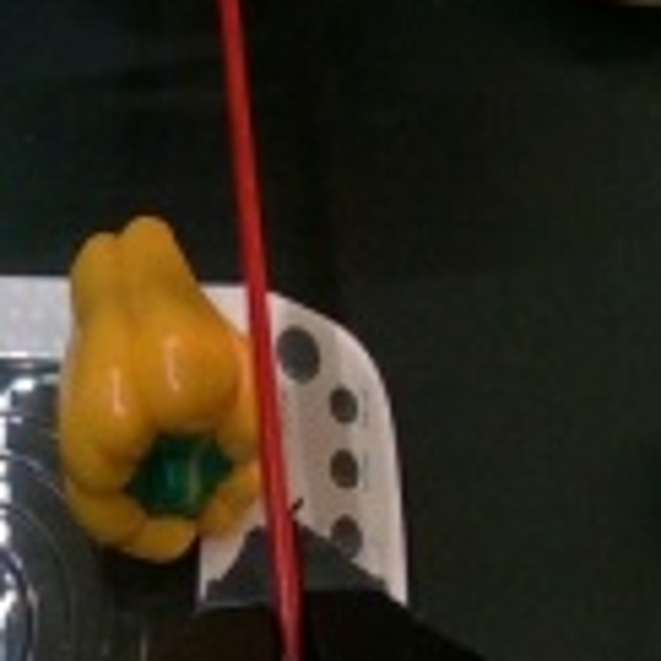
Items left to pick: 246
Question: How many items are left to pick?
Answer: There are 246 items left to pick.

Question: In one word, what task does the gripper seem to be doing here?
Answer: Grasping

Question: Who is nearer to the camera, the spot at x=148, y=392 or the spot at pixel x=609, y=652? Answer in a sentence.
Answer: The spot at x=148, y=392 is closer.

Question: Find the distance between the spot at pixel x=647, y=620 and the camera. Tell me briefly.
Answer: About 25.8 cm from the camera.

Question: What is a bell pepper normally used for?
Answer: Cooking and eating

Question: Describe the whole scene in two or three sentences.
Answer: A shiny yellow bell pepper with a green stem end lies over the edge of a white panel with dark round spots. A thin red strip runs from the top of the view to the bottom, just beside the pepper. The surroundings are mostly dark, with a glossy black surface at the lower left.

